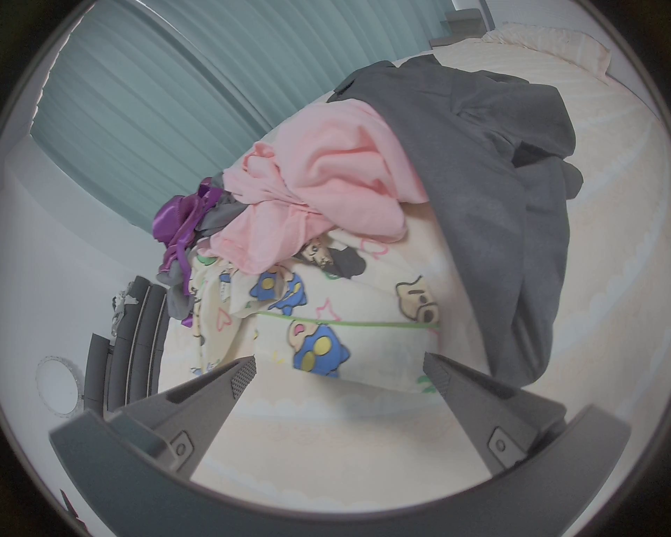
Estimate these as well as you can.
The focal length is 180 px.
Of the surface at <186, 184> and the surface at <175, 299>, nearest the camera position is the surface at <175, 299>.
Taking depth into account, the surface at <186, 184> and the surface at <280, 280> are 68.4 inches apart.
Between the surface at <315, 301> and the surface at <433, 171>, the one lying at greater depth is the surface at <315, 301>.
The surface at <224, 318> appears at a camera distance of 6.2 inches.
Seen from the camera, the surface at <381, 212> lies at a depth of 4.0 inches.
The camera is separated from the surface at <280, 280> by 6.2 inches.
